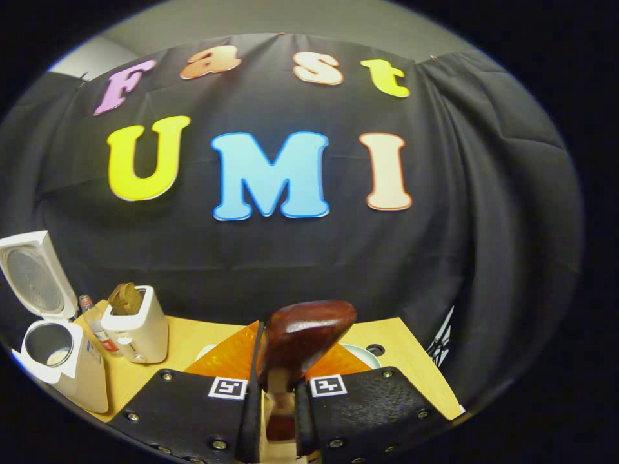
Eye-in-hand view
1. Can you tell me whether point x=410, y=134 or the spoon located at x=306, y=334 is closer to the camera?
spoon located at x=306, y=334
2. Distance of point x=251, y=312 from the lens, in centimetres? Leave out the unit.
64.4
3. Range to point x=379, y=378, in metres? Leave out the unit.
0.063
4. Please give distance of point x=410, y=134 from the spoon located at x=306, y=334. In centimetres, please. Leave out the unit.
86.4
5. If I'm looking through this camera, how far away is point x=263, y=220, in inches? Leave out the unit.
23.6
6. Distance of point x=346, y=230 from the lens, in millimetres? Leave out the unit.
654
